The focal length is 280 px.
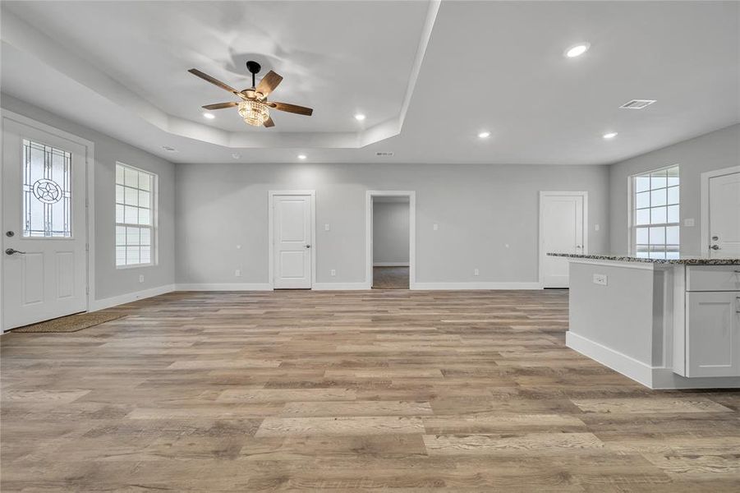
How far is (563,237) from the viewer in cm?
598

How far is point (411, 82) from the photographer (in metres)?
3.06

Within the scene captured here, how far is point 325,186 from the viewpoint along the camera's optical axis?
583 cm

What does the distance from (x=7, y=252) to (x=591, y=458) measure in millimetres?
5311

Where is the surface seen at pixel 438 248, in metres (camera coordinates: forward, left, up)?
(5.94, -1.44, -0.04)

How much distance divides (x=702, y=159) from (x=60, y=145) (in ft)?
29.5

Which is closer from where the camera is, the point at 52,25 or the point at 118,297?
the point at 52,25

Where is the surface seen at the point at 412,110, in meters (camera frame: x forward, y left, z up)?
(3.51, -0.53, 1.69)

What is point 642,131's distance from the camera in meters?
4.11

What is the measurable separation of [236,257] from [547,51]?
5.82 metres

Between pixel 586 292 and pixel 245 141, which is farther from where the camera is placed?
pixel 245 141

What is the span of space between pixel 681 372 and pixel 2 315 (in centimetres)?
611

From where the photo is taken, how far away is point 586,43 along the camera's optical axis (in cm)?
226

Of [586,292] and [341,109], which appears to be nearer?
[586,292]

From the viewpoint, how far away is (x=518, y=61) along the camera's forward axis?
2496mm

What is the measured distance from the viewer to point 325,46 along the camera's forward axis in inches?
105

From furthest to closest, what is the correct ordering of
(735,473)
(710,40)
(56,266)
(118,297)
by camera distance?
(118,297)
(56,266)
(710,40)
(735,473)

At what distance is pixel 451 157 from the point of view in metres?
5.48

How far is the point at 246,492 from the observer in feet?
3.67

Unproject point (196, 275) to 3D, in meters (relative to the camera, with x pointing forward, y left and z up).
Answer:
(5.82, 3.58, -0.60)

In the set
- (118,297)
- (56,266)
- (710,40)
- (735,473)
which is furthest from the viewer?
(118,297)

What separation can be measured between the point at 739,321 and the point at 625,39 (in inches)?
86.7

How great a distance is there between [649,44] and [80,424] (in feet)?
15.4
